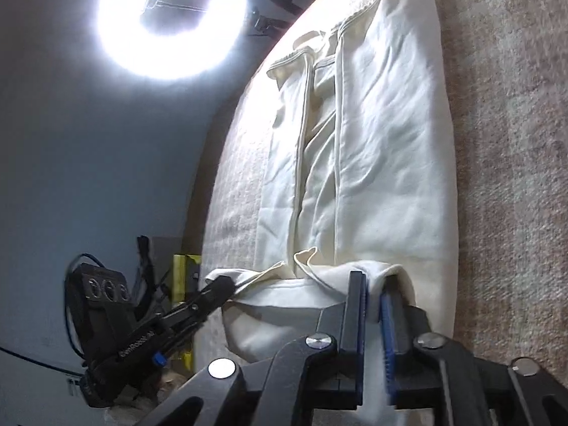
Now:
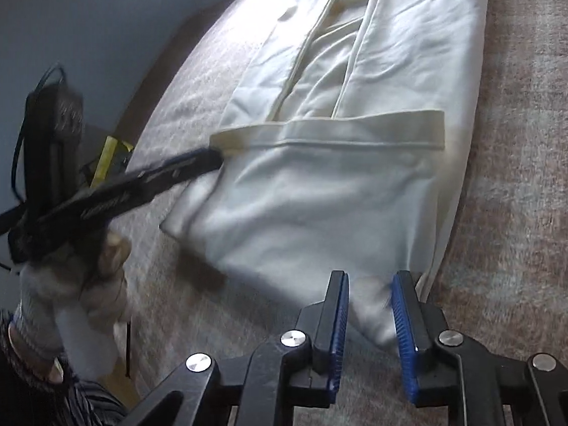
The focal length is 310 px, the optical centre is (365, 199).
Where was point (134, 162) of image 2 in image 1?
[203, 277]
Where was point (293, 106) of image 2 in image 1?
[307, 225]
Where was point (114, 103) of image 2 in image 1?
[174, 212]
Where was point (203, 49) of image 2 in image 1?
[228, 157]
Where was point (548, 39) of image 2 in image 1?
[515, 72]
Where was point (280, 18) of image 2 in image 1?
[274, 124]
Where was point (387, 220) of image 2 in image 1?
hidden
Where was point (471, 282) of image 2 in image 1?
hidden
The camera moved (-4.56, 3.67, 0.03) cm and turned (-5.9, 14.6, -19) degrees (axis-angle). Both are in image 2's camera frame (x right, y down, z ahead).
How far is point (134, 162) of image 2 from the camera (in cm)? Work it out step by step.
Same point in image 1: (203, 277)
Lens distortion: too large to triangulate
Estimated depth ≈ 39.1 cm
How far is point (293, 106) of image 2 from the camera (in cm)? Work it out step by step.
Same point in image 1: (307, 225)
Lens distortion: small
Without the rotation = (307, 225) rotated by (5.9, -14.6, 19) degrees = (220, 158)
Parallax in x = 220 - 293 = -73 px
Pixels from centre = 220 - 365 = -145 px
Depth = (focal length * move right - pixels from centre * move ahead) / parallax = (310 * (-4.56) - (-145) * 0.03) / (-73) = (-1413.6 - (-4.35)) / (-73) = -1409.25 / (-73) = 19.3 cm
